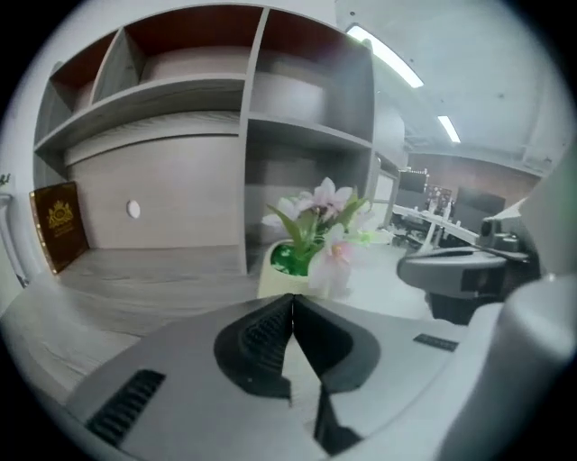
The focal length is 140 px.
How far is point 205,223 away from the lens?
0.314 metres

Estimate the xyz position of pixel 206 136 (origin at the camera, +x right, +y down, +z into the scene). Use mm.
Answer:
(-190, -211, 242)

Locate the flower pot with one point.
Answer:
(307, 248)

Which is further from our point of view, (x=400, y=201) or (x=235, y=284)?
(x=400, y=201)

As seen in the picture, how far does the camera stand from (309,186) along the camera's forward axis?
375 millimetres

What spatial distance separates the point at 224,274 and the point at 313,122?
42.9 centimetres

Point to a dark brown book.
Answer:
(59,223)

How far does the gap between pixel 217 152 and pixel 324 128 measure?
234mm

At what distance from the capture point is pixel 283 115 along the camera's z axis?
27.8 cm

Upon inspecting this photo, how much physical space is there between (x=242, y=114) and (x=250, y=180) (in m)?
0.171

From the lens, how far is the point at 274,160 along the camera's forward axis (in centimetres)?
31.7

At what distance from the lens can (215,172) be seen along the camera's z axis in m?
0.281

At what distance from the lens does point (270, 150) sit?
0.303 meters

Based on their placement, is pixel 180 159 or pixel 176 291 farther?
pixel 180 159

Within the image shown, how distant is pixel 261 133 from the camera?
231 mm

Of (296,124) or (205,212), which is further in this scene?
(205,212)

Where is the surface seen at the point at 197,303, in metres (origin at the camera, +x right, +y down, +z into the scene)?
(-0.146, 0.118, 0.175)

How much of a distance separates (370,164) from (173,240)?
519 mm

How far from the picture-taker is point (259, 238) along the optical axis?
379 millimetres
